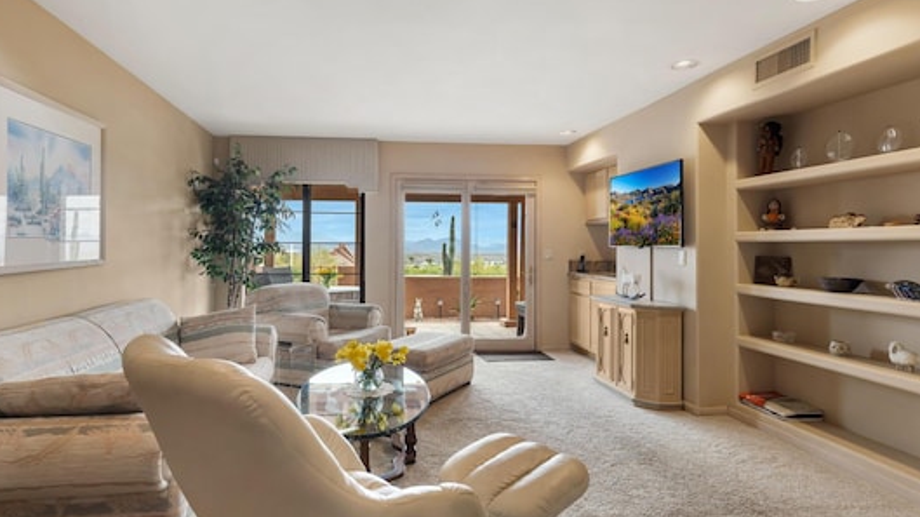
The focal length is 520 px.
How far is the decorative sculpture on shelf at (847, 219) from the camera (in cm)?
305.7
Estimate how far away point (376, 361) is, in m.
2.613
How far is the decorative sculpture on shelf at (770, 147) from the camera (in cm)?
363.7
